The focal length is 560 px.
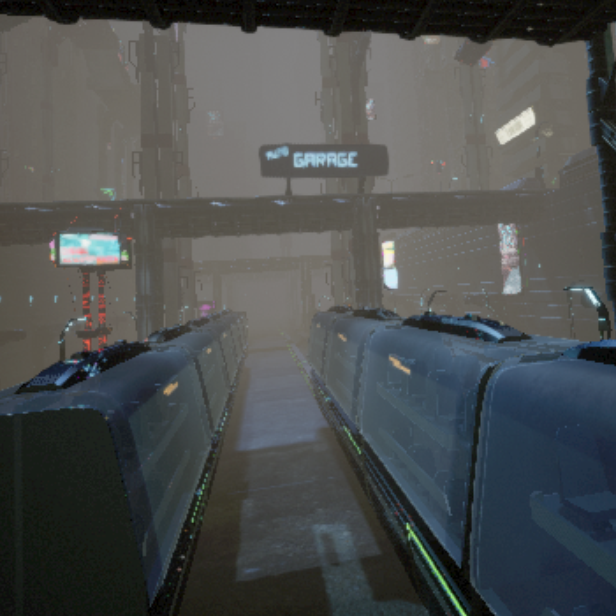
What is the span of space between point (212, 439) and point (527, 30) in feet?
46.4

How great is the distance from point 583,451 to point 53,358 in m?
60.6

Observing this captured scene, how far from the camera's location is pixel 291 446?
2802cm

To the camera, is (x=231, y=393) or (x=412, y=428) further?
(x=231, y=393)

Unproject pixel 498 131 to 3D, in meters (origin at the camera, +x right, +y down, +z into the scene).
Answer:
(24.65, -22.80, 67.35)

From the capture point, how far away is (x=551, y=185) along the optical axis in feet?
195

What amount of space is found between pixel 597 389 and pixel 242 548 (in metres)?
13.0

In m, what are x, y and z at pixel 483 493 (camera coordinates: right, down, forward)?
(2.20, 2.26, 6.98)

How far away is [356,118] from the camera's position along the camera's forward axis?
45.7 m

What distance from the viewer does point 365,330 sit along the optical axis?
23610mm

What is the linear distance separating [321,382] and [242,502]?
22.1 feet

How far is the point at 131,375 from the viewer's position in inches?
617

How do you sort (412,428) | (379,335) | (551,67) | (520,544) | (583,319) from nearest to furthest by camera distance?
(520,544) → (412,428) → (379,335) → (583,319) → (551,67)

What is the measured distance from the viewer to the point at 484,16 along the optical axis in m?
8.30

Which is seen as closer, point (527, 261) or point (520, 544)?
point (520, 544)

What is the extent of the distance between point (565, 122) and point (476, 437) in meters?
61.2

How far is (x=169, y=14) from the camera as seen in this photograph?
27.6 ft

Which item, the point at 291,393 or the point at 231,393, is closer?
the point at 231,393

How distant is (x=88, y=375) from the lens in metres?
9.70

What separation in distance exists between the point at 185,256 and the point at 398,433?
44.8m

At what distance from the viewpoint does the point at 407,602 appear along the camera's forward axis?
43.6 ft

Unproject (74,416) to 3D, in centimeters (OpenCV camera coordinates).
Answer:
(-280, 128, 791)

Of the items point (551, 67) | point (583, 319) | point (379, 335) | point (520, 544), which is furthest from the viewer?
point (551, 67)
